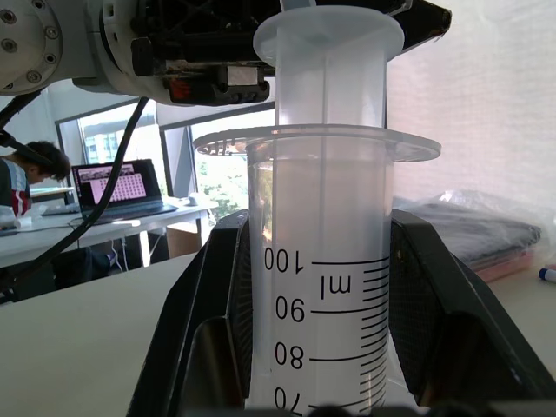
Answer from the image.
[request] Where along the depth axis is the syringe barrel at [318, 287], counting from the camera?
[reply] The syringe barrel at [318, 287] sits about 74 millimetres away.
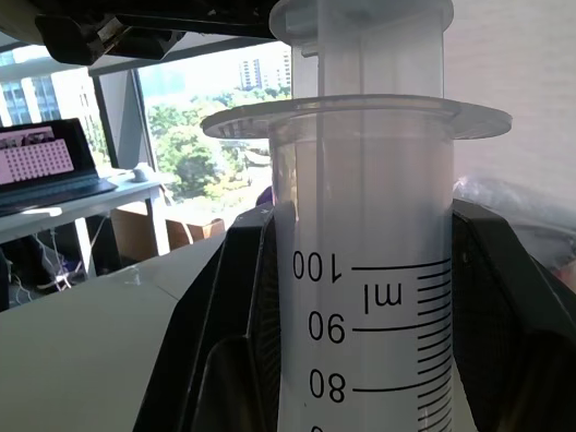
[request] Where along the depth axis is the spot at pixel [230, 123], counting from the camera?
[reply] The spot at pixel [230, 123] sits about 86 millimetres away.
